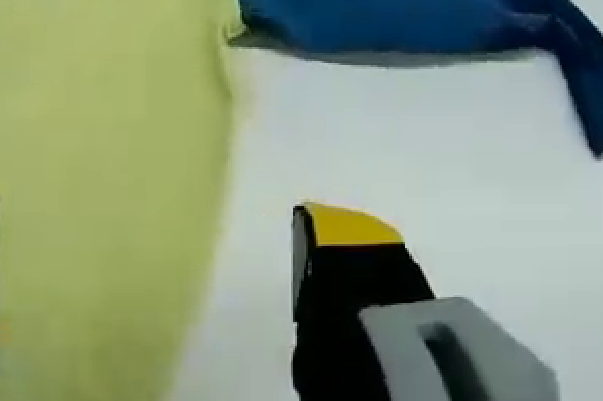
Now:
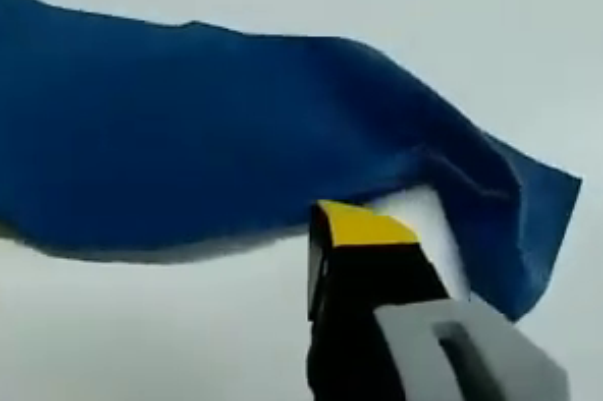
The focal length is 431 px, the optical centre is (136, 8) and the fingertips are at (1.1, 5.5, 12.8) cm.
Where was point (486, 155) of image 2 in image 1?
[590, 31]
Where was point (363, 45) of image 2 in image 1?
out of view
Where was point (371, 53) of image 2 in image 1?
out of view
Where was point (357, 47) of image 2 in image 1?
out of view
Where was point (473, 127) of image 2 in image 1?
[577, 12]
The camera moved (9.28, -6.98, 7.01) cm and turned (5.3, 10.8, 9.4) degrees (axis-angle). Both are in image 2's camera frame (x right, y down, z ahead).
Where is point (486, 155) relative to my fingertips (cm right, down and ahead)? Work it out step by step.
Match in image 1: (590, 31)
Lens distortion: too large to triangulate
Depth by eye ≈ 12.4 cm
Right of the camera ≈ 14.2 cm
Down from the camera ≈ 6.0 cm
From the fingertips = (right, down, depth) - fingertips = (14.2, 6.0, 12.4) - (1.1, 5.5, 12.8) = (13.1, 0.5, -0.4) cm
Between the fingers? no
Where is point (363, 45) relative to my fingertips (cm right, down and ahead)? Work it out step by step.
Match in image 1: out of view, so can't triangulate
Depth by eye ≈ 18.7 cm
Right of the camera ≈ 11.0 cm
Down from the camera ≈ 1.8 cm
From the fingertips = (right, down, depth) - fingertips = (11.0, 1.8, 18.7) - (1.1, 5.5, 12.8) = (9.9, -3.7, 5.9) cm
Between the fingers? no
